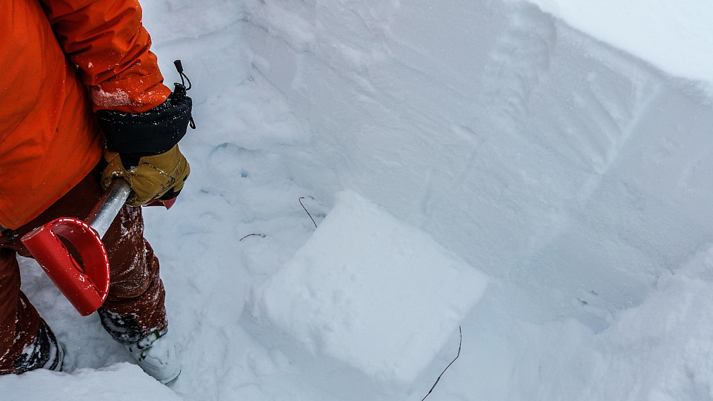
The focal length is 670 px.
Operator: How do the cut snow block at pixel (366, 299) and the yellow glove at pixel (148, 174) compare, which is closer to the camera?
[1] the yellow glove [2] the cut snow block
Robot: 1
Operator: what depth is the snow shovel at pixel (87, 247) at
[1] 1899 mm [2] 435 mm [3] 909 mm [4] 3969 mm
Robot: 3
Operator: Can you tell how far the snow-covered boot at pixel (156, 357) is from the camera?
[1] 4036 mm [2] 2265 mm [3] 714 mm [4] 1272 mm
Robot: 4
Operator: Which of the two, point (370, 22) or the metal shovel shaft at pixel (108, 206), is further from the camera?
[1] point (370, 22) [2] the metal shovel shaft at pixel (108, 206)
Robot: 1
